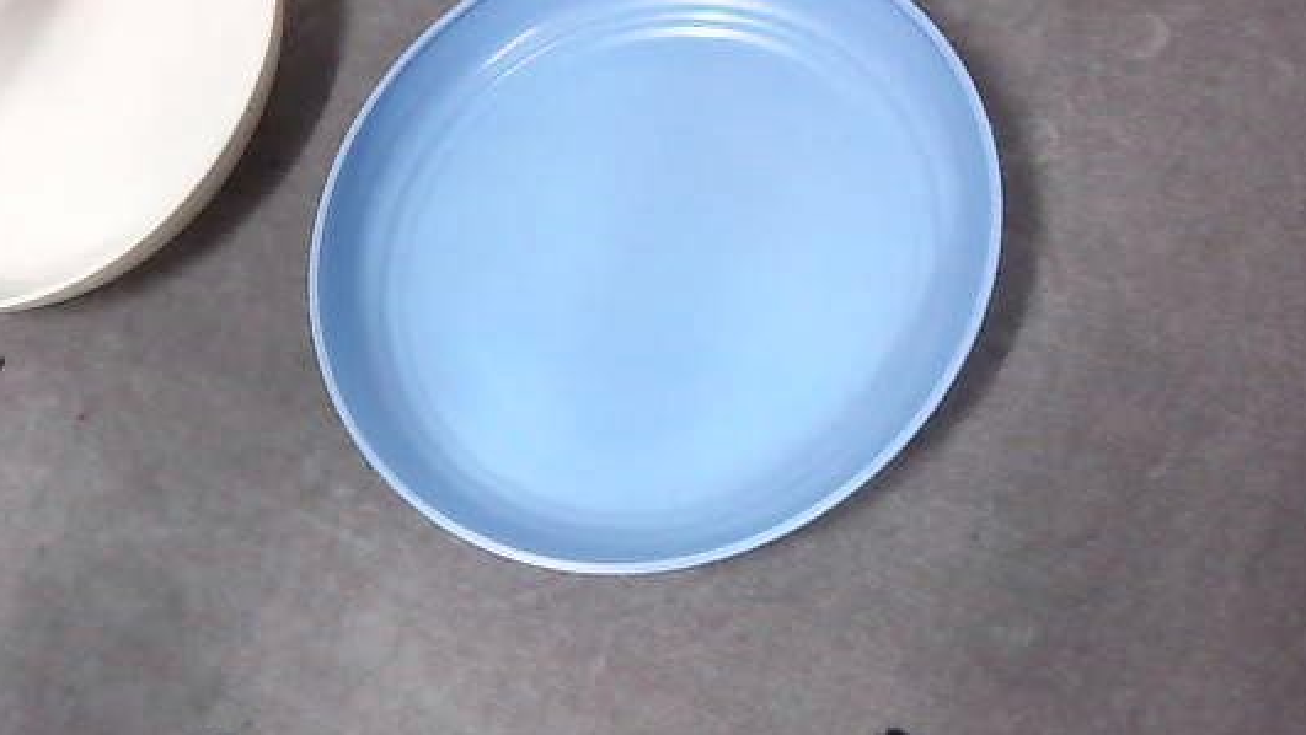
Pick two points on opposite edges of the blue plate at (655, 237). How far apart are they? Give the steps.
Actual span ≈ 19.9 cm
Edge pixels: (360, 446), (953, 50)
Span in the image = sqrt((953 - 360)^2 + (446 - 50)^2) = 713 px
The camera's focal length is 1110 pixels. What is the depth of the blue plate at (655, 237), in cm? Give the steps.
Depth = focal length * actual span / span in the image = 1110 * 19.9 / 713 = 31.0 cm
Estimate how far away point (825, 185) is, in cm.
32.9
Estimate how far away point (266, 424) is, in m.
0.367
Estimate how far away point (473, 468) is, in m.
0.333
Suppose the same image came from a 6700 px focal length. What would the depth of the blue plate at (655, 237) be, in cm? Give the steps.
Depth = focal length * actual span / span in the image = 6700 * 19.9 / 713 = 187.0 cm
